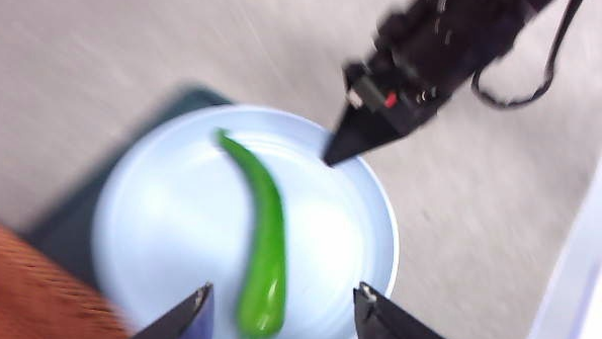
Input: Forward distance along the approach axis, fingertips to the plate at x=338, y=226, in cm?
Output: 26.5 cm
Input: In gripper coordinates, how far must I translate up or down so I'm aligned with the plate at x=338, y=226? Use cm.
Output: 8.9 cm down
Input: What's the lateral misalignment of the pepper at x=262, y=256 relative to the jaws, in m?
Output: 0.017 m to the left
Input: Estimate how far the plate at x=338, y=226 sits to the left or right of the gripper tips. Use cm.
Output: 4.7 cm to the right
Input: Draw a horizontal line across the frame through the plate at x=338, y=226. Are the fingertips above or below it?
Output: below
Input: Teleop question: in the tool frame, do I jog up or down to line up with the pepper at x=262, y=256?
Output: down
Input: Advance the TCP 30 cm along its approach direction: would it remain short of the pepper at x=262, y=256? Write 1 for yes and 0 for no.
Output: 0
